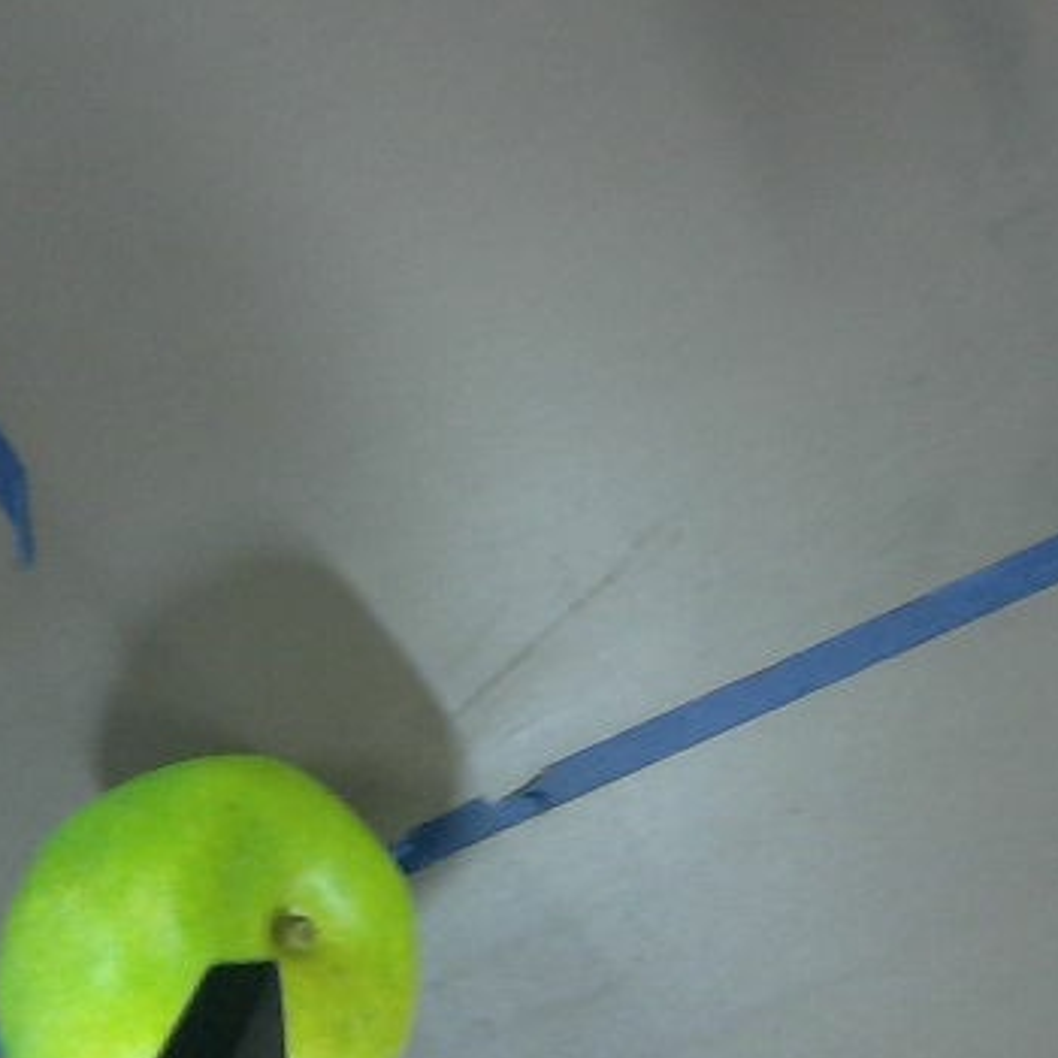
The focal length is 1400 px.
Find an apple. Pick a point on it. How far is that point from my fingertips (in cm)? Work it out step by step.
Where the fingertips would meet: pixel (705, 993), depth ~ 16.0 cm
Apple: pixel (225, 856), depth ~ 26.5 cm
Forward = object depth - fingertip depth = 26.5 - 16.0 = 10.5 cm
Right of the fingertips ~ -8.4 cm
Down from the fingertips ~ 1.4 cm
Total distance = sqrt(forward**2 + right**2 + down**2) = sqrt(10.5**2 + (-8.4)**2 + 1.4**2) = 13.5 cm
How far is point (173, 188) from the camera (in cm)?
28.0
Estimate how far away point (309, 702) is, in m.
0.311
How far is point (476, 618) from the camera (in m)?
0.303
